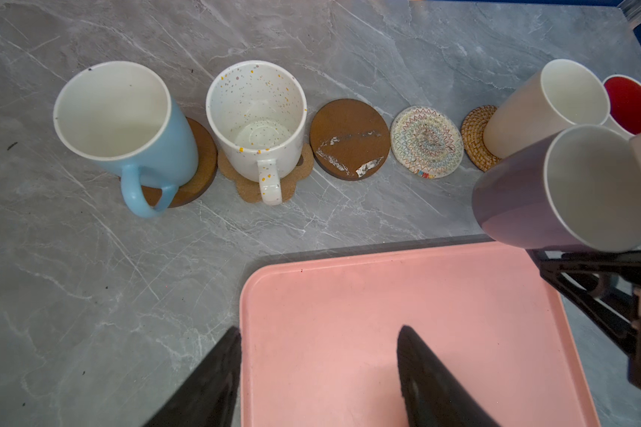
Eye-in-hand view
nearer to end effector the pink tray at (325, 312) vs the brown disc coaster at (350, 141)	the pink tray
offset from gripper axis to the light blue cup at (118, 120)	left by 193mm, up by 42mm
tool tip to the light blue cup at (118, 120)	276mm
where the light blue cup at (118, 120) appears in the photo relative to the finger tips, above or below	above
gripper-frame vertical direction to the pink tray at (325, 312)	down
